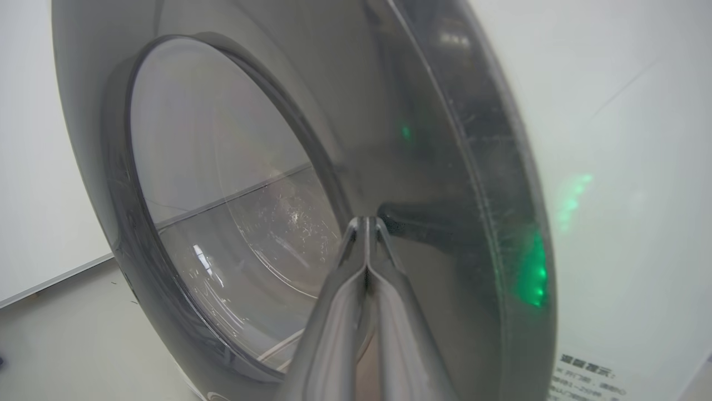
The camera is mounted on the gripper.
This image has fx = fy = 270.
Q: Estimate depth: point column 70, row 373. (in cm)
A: Estimated at 54cm.
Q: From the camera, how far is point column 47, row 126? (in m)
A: The camera is 0.63m from point column 47, row 126.
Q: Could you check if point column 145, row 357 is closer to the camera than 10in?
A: No
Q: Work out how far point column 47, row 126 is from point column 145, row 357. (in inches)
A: Close to 24in.
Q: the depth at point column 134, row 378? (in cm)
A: Approximately 56cm.
